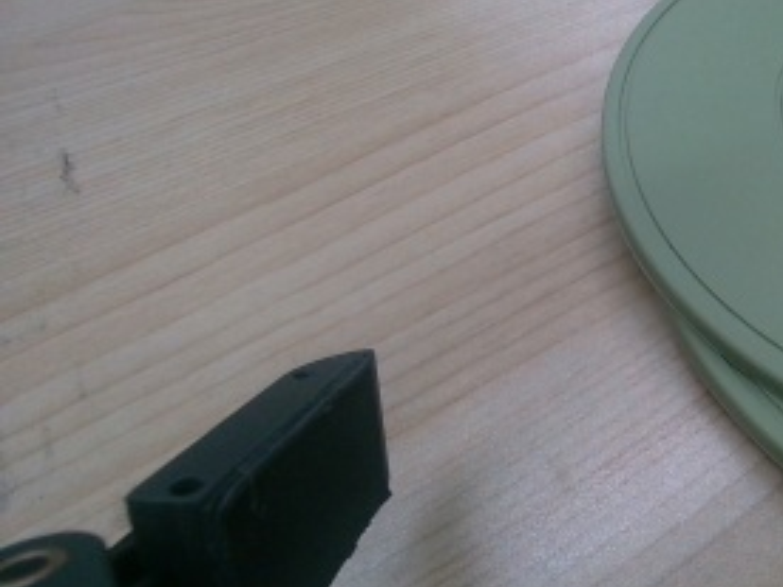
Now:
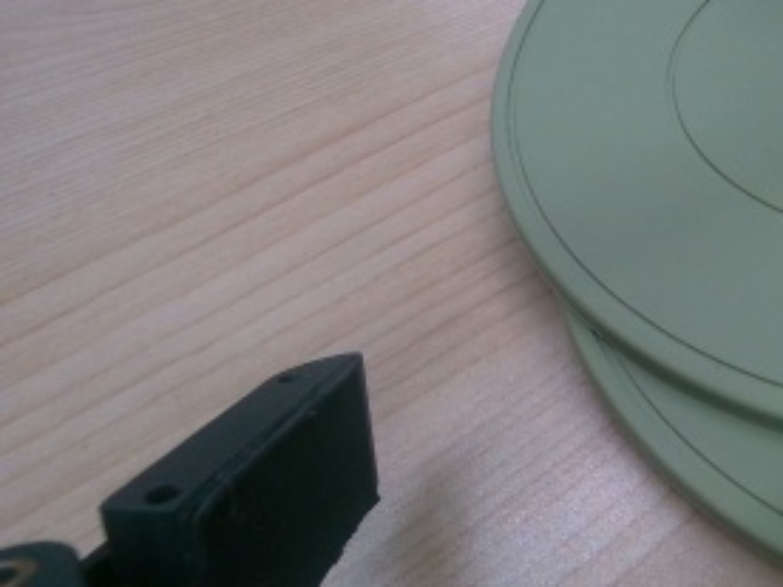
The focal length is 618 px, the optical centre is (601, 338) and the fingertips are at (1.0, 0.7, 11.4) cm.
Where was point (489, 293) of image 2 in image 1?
[585, 270]
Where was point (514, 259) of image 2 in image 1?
[610, 238]
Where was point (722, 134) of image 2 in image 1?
out of view
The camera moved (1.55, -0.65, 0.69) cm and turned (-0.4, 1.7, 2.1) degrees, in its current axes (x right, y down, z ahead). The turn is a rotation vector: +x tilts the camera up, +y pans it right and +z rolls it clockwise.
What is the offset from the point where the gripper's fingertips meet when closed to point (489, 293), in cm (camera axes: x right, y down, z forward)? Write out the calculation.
In image 1: (585, 270)
Lens distortion: small
Corrected for the turn = (585, 270) rotated by (0.4, -1.7, -2.1) degrees = (564, 267)
Disparity in x = 564 - 489 = 75 px
Pixels from centre = 564 - 601 = -37 px
Depth = (focal length * move right - pixels from centre * move ahead) / disparity = (618 * 1.55 - (-37) * 0.69) / 75 = (957.9 - (-25.53)) / 75 = 983.43 / 75 = 13.1 cm
Right of the camera = (x - centre x) * depth / focal length = (489 - 601) * 13.1 / 618 = -2.4 cm
Down from the camera = (y - centre y) * depth / focal length = (293 - 338) * 13.1 / 618 = -1.0 cm
Offset = (right, down, depth) - fingertips = (-2.4, -1.0, 13.1) - (1.0, 0.7, 11.4) = (-3.4, -1.7, 1.7) cm
Between the fingers? no
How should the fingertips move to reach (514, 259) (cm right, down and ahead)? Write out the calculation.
In image 1: (610, 238)
Lens distortion: small
Corrected for the turn = (610, 238) rotated by (0.4, -1.7, -2.1) degrees = (588, 234)
Disparity in x = 588 - 514 = 74 px
Pixels from centre = 588 - 601 = -13 px
Depth = (focal length * move right - pixels from centre * move ahead) / disparity = (618 * 1.55 - (-13) * 0.69) / 74 = (957.9 - (-8.97)) / 74 = 966.87 / 74 = 13.1 cm
Right of the camera = (x - centre x) * depth / focal length = (514 - 601) * 13.1 / 618 = -1.8 cm
Down from the camera = (y - centre y) * depth / focal length = (259 - 338) * 13.1 / 618 = -1.7 cm
Offset = (right, down, depth) - fingertips = (-1.8, -1.7, 13.1) - (1.0, 0.7, 11.4) = (-2.8, -2.4, 1.7) cm
Between the fingers? no
